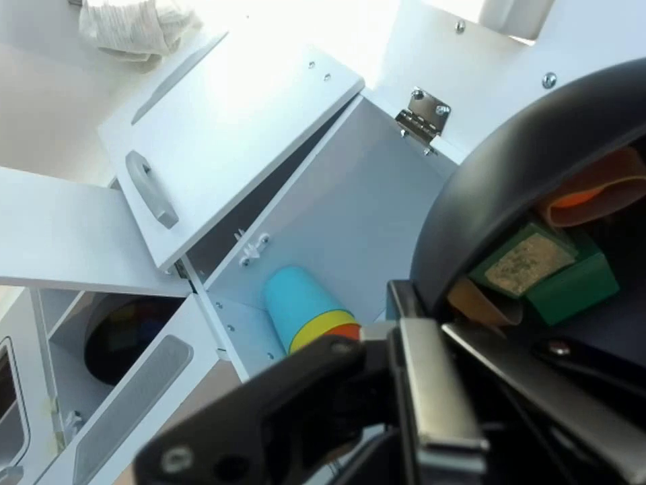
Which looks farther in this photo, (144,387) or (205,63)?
(205,63)

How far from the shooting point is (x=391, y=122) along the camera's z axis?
0.476m

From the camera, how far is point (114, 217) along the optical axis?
0.532m

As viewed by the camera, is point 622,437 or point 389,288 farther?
point 389,288

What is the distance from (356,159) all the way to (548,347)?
0.375 meters

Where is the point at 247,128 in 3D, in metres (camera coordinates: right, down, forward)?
(-0.074, -0.111, 0.482)

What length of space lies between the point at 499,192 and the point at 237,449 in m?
0.087

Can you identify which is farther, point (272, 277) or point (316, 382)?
point (272, 277)

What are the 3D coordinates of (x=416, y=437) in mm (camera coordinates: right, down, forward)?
(15, 32, 80)

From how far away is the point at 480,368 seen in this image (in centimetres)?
11.5

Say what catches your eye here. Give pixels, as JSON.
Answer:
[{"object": "green box", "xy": [572, 286]}]

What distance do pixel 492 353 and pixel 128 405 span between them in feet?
1.477

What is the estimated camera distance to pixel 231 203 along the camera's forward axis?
0.445 meters

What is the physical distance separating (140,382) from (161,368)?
0.103ft

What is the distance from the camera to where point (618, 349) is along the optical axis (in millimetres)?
208

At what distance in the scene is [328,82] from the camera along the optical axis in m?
0.454

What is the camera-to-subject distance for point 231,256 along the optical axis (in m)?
0.481

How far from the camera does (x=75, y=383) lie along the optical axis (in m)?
0.616
